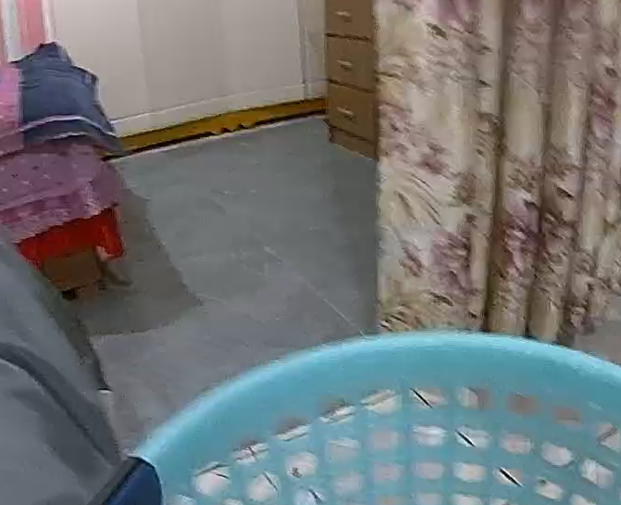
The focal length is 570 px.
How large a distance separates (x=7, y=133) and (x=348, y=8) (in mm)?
1400

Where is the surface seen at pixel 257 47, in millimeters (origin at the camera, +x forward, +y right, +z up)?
(2699, -280, 1010)

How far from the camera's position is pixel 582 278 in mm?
941

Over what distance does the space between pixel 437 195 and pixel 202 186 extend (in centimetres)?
143.6

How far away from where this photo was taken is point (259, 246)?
157.9 centimetres

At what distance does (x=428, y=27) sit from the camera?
0.675 m

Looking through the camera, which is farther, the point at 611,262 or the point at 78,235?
the point at 78,235

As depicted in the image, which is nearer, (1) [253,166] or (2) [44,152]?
(2) [44,152]

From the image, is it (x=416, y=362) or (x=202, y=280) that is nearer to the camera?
(x=416, y=362)

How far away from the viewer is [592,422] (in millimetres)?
232

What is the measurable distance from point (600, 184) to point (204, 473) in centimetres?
85.3

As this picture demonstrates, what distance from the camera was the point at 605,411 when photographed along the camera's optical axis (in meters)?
0.226

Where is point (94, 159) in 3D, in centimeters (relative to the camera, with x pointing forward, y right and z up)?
(119.4, -48.1, 20.7)

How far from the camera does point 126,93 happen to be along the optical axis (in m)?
2.501

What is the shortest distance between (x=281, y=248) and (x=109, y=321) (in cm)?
50.7

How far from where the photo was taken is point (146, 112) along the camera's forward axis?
2581 mm

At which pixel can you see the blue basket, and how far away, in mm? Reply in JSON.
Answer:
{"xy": [288, 407], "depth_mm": 257}

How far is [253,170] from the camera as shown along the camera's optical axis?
86.83 inches
